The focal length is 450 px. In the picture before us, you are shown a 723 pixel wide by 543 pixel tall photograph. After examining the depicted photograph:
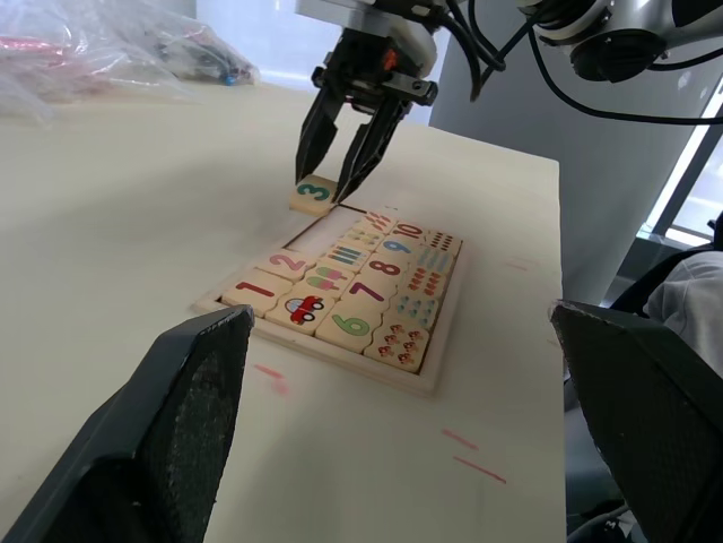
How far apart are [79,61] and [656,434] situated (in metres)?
0.624

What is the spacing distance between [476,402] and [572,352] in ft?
0.406

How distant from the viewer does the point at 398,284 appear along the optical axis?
0.282 metres

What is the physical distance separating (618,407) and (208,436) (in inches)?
2.81

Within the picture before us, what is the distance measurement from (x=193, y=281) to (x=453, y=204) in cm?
28.9

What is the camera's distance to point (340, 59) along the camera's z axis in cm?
30.5

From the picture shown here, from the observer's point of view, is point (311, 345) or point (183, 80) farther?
point (183, 80)

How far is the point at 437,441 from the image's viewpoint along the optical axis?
185 millimetres

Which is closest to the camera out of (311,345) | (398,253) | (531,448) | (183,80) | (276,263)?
(531,448)

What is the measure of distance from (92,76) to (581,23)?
0.518 meters

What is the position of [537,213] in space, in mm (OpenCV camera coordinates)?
(190, -62, 479)

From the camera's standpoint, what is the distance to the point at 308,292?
0.254 metres

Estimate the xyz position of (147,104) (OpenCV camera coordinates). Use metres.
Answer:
(-0.267, -0.208, 0.557)

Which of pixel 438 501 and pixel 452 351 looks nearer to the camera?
pixel 438 501

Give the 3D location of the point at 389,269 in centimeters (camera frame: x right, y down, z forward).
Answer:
(1.9, -0.1, 29.7)

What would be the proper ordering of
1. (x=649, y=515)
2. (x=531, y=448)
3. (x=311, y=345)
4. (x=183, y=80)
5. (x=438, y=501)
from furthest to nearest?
(x=183, y=80) → (x=311, y=345) → (x=531, y=448) → (x=438, y=501) → (x=649, y=515)

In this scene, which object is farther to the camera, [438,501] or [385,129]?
[385,129]

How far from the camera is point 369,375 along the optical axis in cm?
21.1

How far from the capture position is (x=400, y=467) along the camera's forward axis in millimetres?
170

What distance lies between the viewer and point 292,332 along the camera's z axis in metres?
0.224

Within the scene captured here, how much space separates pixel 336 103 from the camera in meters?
0.338

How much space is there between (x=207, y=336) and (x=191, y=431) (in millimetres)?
16

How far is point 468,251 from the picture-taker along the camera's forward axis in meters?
0.358
